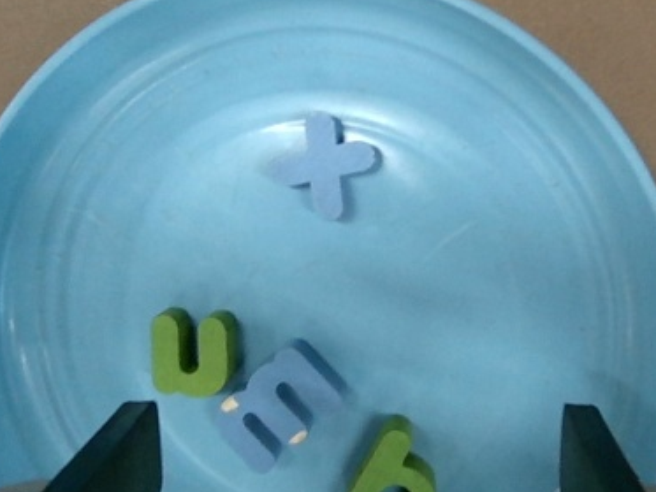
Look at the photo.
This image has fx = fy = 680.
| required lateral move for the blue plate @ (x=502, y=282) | right |
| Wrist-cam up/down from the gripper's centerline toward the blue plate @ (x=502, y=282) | up |
